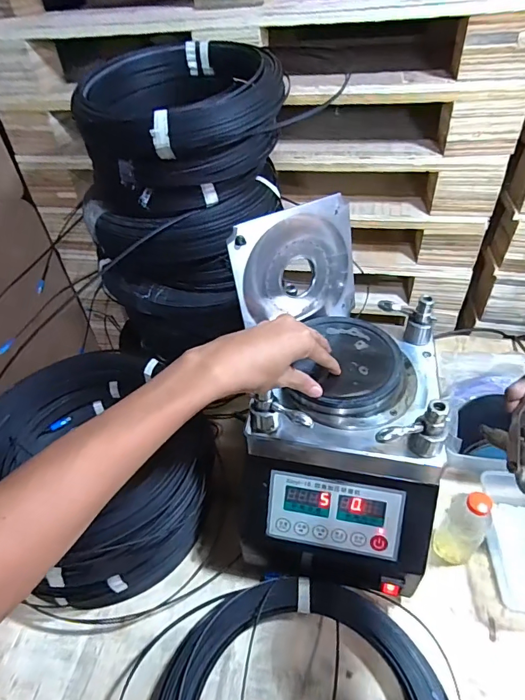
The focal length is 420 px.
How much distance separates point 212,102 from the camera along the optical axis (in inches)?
22.53

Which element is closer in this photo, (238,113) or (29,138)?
(238,113)

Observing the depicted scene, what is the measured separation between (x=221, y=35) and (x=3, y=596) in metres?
0.832

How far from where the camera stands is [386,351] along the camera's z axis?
51.1 centimetres

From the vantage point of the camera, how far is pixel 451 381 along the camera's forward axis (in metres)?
0.682

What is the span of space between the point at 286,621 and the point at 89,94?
778mm

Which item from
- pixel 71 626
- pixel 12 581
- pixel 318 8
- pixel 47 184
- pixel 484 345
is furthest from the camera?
pixel 47 184

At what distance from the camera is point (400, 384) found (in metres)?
0.498

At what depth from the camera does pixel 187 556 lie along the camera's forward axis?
2.011 ft

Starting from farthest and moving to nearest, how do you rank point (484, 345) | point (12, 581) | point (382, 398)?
point (484, 345)
point (382, 398)
point (12, 581)

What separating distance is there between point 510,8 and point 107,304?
1091mm

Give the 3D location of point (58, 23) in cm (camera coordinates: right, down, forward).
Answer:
(-36.3, -58.1, 75.4)

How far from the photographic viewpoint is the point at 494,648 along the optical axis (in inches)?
20.31

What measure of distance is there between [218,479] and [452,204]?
27.40 inches

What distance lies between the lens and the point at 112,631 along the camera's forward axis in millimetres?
546

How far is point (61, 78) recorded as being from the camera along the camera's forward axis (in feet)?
2.997

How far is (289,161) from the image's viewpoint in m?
0.853

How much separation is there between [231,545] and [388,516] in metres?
0.238

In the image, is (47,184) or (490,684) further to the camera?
(47,184)

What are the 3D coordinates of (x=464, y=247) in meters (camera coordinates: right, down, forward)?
(0.438, -0.223, 0.922)

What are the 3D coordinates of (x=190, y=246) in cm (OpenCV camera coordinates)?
(-11.6, -16.6, 68.2)

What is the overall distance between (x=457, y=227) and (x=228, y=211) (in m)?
0.516
